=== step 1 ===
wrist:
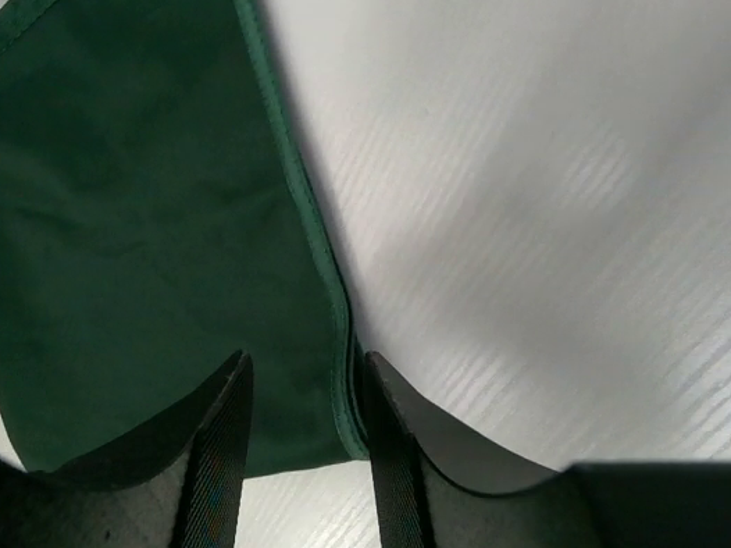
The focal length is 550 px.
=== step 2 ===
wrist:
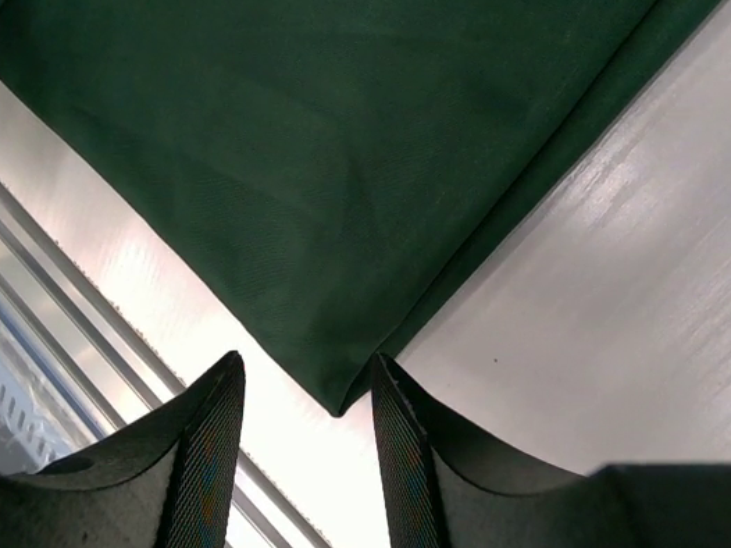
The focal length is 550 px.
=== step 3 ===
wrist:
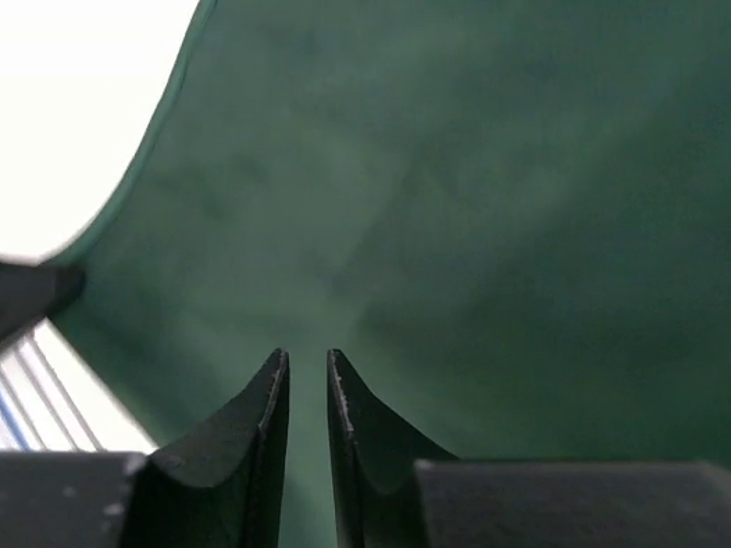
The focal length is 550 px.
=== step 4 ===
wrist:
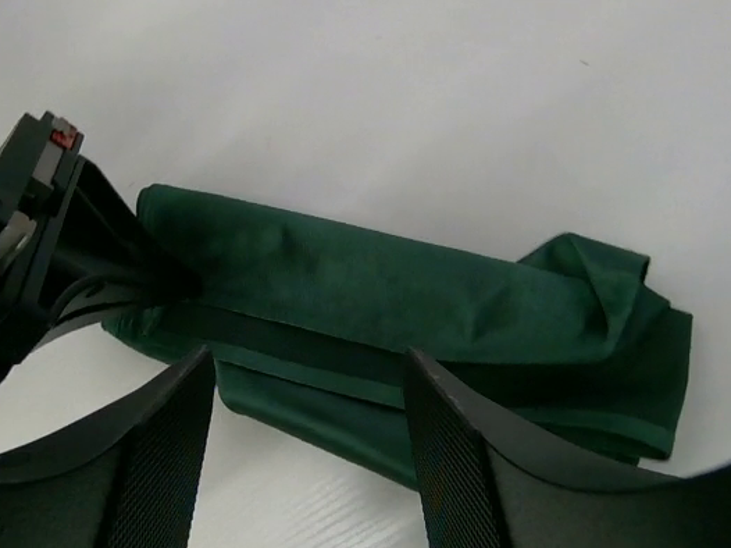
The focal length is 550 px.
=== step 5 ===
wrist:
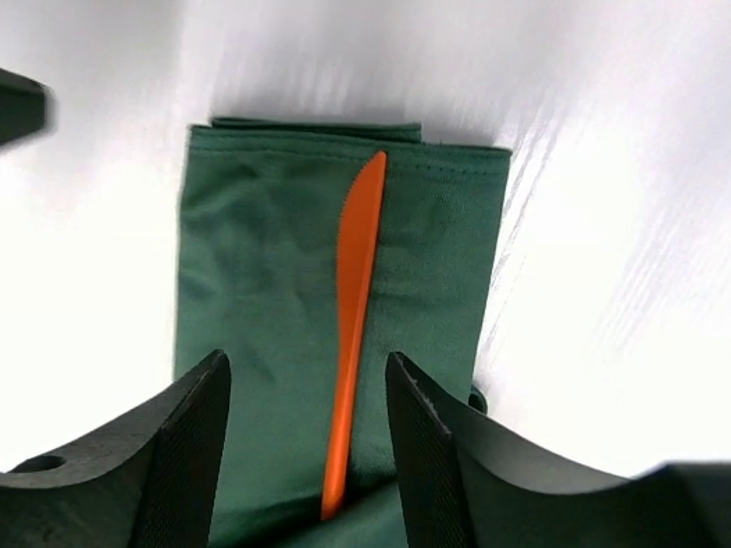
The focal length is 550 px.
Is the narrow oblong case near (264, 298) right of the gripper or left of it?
left
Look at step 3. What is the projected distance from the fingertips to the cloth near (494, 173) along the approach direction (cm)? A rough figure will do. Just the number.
4
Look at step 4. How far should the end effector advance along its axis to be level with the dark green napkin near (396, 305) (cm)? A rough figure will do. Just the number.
6
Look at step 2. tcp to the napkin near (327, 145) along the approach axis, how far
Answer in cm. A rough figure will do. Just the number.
7
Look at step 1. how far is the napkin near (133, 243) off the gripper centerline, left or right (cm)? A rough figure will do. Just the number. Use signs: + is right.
-8
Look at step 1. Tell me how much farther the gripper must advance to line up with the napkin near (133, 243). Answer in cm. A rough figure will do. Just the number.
9
